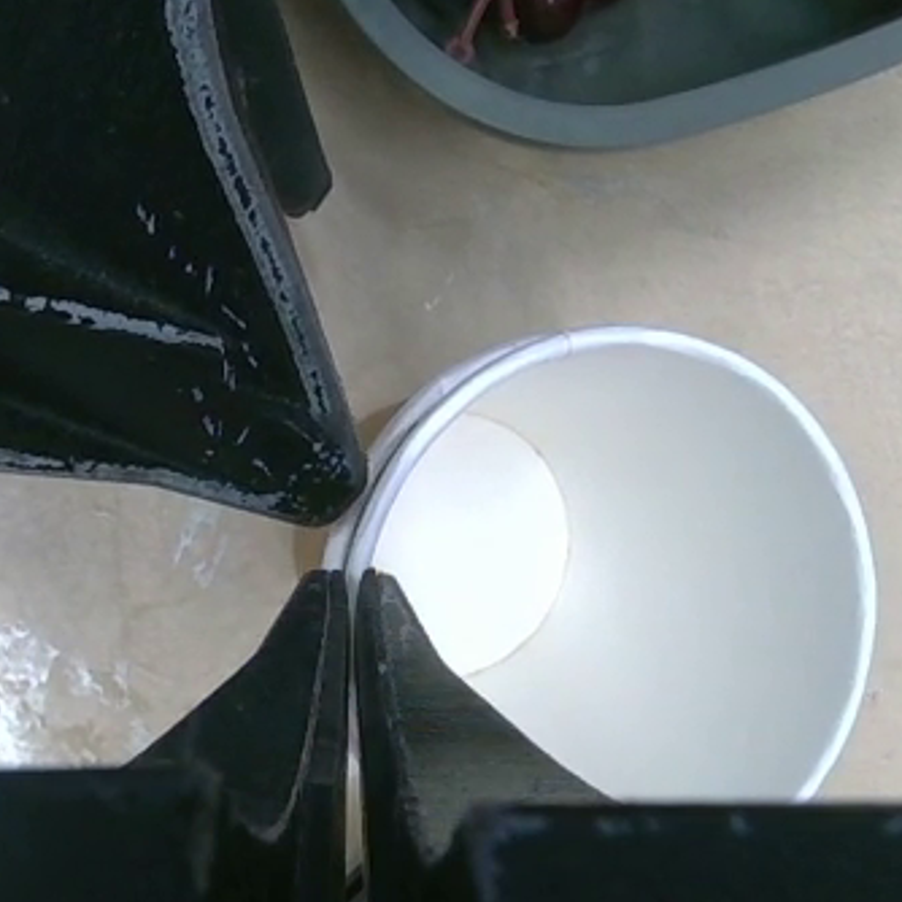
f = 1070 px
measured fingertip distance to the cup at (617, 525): 8.8 centimeters.
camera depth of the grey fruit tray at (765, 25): 27.3 centimeters.
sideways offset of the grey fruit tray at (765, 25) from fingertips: Right 10.5 centimeters.
